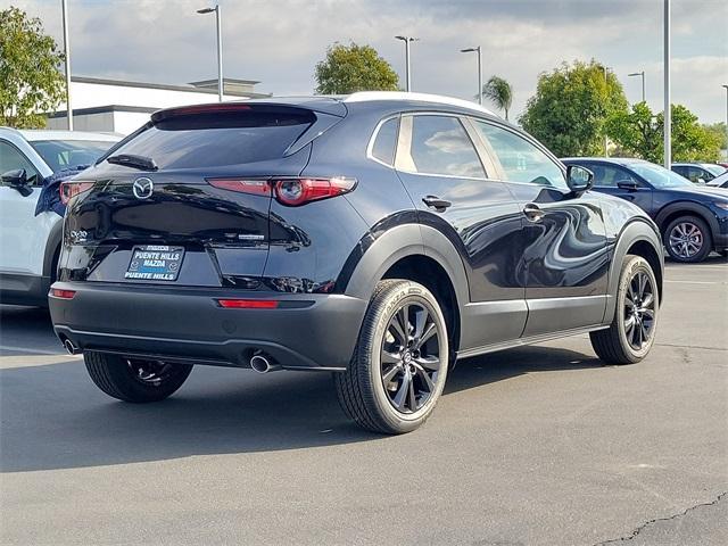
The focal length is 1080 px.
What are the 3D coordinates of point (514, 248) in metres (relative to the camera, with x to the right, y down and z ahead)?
(0.88, -0.14, 6.37)

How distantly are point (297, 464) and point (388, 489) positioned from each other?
61cm

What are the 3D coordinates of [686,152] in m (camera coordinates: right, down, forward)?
(13.19, -4.91, 44.38)

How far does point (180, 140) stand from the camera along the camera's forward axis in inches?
224

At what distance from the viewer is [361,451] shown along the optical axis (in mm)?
5289

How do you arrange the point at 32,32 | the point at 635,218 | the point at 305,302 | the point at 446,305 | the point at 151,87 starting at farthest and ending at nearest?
the point at 151,87 → the point at 32,32 → the point at 635,218 → the point at 446,305 → the point at 305,302

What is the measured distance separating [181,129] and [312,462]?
195 centimetres

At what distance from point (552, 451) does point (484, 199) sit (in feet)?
5.23

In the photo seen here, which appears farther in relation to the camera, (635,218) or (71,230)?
(635,218)

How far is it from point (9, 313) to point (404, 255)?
22.2 feet

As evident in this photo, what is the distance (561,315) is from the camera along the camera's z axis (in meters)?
6.78

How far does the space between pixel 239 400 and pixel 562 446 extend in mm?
2153

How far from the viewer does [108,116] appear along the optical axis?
1718 inches

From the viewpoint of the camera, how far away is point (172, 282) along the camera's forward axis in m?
5.29

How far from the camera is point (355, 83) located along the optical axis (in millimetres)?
48312

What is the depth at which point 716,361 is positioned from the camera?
25.3 ft

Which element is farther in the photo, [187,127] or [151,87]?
[151,87]

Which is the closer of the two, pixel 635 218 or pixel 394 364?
pixel 394 364

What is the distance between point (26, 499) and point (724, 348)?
5.54 meters

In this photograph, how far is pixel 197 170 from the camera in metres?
5.34

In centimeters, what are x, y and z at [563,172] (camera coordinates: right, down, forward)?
(132, -67, 718)

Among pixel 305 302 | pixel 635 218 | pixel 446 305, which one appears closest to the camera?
pixel 305 302

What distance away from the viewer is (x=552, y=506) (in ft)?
14.3
